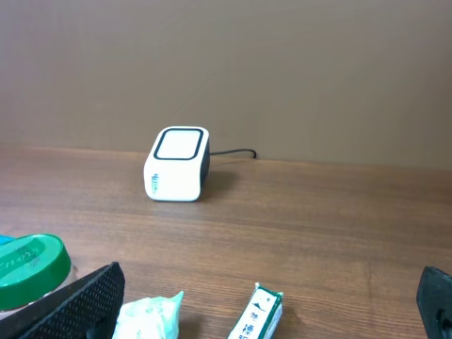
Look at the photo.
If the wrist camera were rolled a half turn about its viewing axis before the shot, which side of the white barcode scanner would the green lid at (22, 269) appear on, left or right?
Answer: right
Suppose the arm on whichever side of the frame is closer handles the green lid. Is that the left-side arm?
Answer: yes
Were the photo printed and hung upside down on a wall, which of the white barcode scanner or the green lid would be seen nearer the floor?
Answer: the white barcode scanner
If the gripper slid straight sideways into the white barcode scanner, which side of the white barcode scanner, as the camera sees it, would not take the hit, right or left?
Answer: left
